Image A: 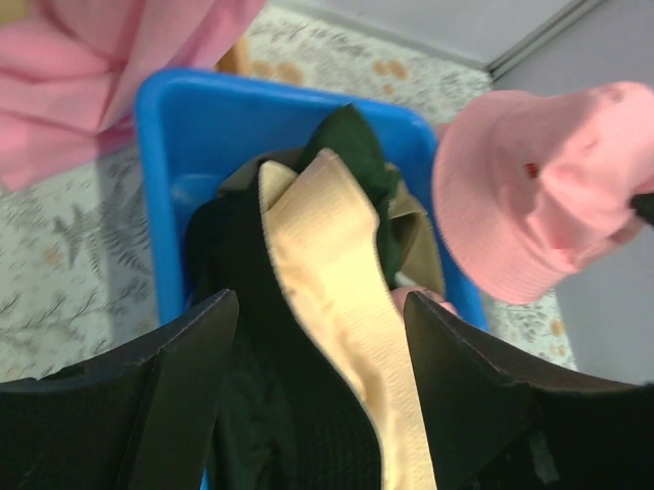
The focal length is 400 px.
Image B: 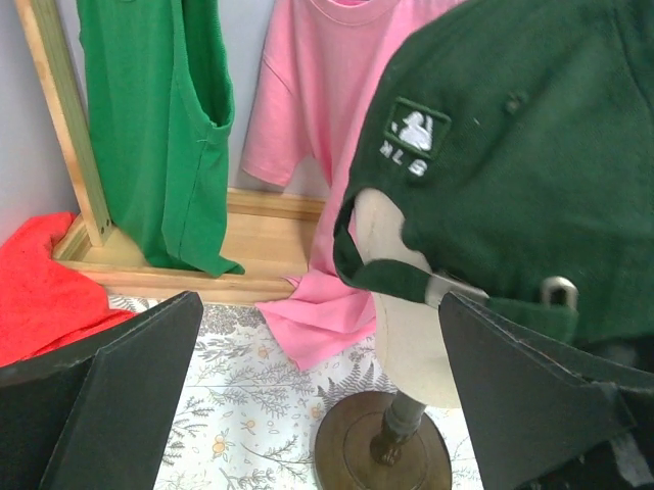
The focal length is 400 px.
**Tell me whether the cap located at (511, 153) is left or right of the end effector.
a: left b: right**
b

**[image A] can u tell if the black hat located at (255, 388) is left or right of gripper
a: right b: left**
b

